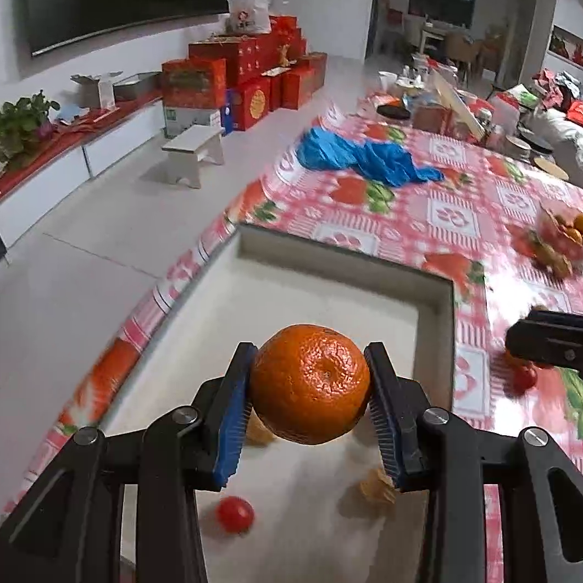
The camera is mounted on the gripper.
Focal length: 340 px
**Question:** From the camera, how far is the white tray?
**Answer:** 0.156 metres

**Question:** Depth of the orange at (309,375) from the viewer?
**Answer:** 0.092 metres

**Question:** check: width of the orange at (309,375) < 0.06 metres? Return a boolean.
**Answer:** true

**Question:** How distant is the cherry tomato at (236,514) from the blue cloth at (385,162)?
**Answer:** 0.481 metres

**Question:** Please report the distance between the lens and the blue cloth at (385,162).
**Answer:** 0.495 metres

